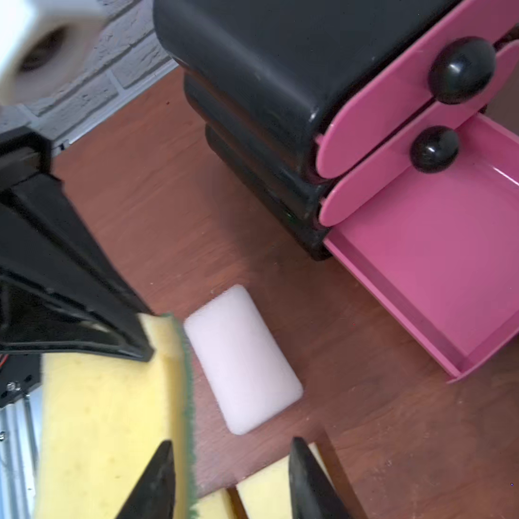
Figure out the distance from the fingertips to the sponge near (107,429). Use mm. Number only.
66
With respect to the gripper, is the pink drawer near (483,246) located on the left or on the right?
right
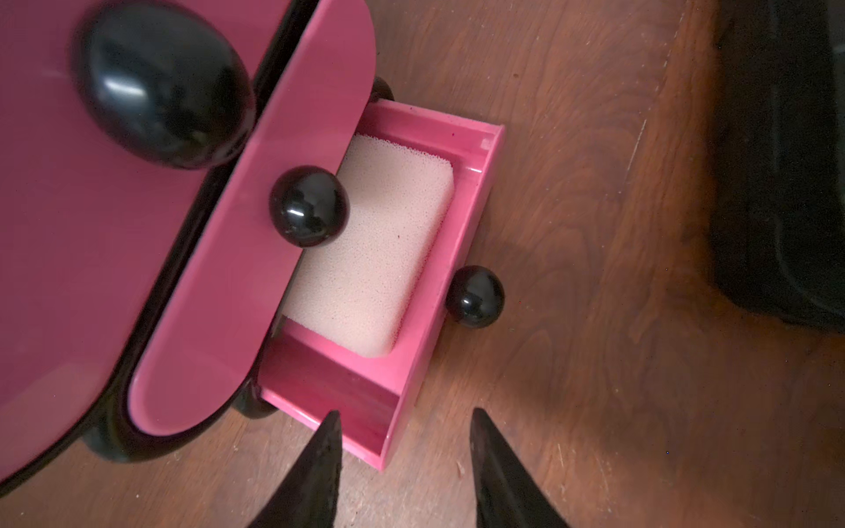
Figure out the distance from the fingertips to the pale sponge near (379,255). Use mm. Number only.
88
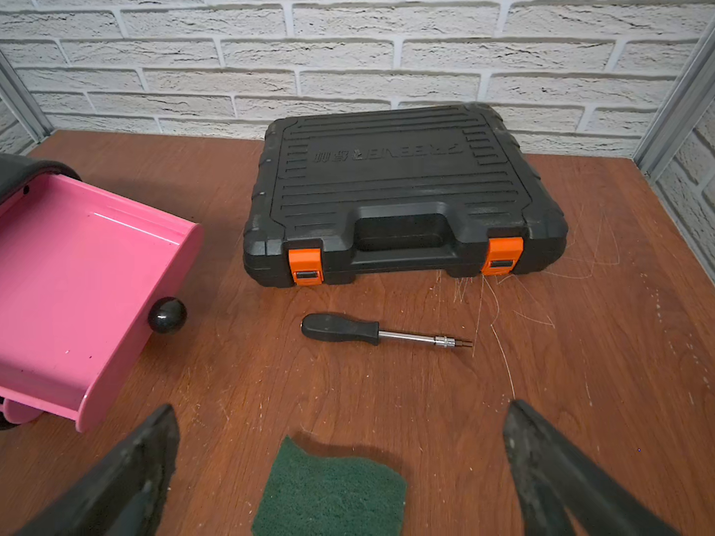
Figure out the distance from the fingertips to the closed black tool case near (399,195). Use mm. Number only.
336
